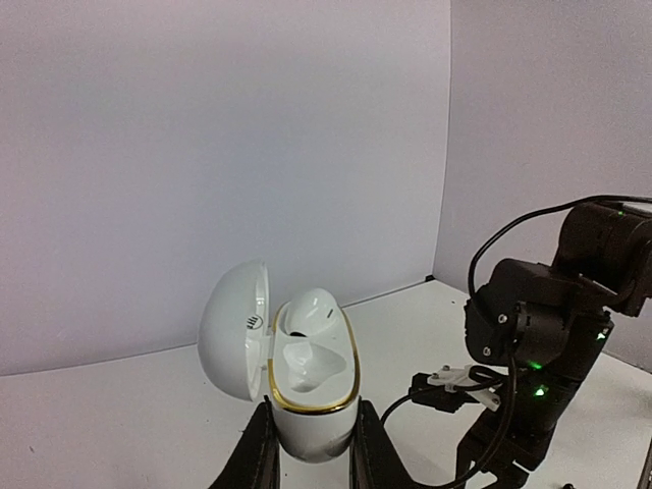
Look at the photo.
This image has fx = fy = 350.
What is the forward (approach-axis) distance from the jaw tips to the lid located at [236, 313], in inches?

0.4 in

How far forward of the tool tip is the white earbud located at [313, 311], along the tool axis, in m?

0.017 m

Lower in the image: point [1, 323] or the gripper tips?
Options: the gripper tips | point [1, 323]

the gripper tips

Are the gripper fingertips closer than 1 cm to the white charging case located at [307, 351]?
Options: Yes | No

No

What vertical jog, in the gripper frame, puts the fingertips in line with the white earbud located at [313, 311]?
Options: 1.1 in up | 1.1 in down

1.1 in up

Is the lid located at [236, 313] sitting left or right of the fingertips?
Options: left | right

left

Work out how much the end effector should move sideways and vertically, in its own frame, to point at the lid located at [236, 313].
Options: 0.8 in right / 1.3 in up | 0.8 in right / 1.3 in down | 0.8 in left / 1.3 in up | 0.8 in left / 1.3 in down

0.8 in left / 1.3 in up

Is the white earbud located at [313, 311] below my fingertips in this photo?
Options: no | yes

no

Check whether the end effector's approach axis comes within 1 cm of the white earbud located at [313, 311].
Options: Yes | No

No

